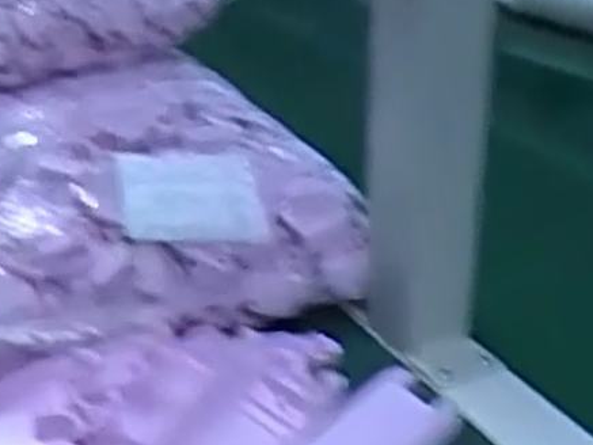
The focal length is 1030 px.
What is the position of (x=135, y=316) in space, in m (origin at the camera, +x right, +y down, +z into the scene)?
(-0.084, 0.049, 0.530)

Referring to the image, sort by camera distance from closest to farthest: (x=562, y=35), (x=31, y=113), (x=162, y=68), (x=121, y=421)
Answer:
(x=121, y=421)
(x=31, y=113)
(x=162, y=68)
(x=562, y=35)

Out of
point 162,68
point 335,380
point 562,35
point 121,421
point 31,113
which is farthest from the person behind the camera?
point 562,35

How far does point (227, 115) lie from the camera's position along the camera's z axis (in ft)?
2.13

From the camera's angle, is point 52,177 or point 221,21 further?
point 221,21

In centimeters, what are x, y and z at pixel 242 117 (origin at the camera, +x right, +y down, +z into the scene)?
(-3.5, -6.7, 65.7)

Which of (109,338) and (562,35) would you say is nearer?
(109,338)

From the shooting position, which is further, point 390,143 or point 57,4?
point 57,4

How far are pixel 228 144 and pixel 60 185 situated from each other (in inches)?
4.74

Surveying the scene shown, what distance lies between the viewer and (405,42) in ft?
1.62

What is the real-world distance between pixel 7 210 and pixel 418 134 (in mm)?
216

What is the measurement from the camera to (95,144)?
584mm

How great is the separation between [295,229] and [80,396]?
164 mm

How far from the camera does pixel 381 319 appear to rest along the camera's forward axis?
0.59 m

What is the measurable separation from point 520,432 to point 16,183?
0.929 ft

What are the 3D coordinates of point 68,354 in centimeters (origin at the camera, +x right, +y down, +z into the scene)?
(-11.3, 6.6, 50.2)

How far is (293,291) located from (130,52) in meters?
0.24

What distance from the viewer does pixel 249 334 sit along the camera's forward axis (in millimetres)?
554

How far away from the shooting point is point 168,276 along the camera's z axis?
21.58 inches

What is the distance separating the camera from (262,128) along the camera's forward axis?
0.65m

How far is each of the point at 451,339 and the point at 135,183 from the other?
19.2 centimetres

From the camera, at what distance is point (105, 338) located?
0.52 metres

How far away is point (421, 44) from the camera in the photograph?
494mm
